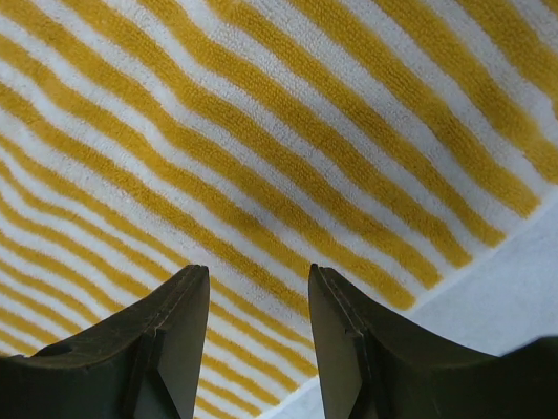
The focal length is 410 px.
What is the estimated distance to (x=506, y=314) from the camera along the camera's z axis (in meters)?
0.19

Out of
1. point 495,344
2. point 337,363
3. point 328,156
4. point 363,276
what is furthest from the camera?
point 495,344

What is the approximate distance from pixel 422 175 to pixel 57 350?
13.1cm

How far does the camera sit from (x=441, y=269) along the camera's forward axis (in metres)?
0.18

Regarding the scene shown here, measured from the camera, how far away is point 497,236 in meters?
0.17

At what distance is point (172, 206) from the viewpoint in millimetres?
164

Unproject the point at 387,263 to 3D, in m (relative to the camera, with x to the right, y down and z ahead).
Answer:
(0.045, 0.022, 0.174)

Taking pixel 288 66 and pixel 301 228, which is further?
pixel 301 228

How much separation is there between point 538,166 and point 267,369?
0.487ft

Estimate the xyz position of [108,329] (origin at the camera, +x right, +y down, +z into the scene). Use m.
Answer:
(-0.035, 0.025, 0.082)

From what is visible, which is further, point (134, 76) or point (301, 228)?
point (301, 228)

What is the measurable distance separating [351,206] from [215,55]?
2.92 inches

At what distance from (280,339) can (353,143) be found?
100 millimetres

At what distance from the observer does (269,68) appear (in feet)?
0.46

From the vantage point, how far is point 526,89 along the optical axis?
0.14m

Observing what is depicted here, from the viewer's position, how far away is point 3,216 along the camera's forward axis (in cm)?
17.2

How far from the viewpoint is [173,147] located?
6.00 inches

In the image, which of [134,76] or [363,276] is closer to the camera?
[134,76]

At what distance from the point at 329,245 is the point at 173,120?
0.08 metres

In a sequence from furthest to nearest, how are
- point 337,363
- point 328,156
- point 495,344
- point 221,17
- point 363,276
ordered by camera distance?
1. point 495,344
2. point 363,276
3. point 328,156
4. point 221,17
5. point 337,363

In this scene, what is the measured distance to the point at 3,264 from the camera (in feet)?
0.60

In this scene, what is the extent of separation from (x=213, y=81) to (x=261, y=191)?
0.04m

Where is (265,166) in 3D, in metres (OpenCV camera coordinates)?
(-0.005, -0.016, 0.155)
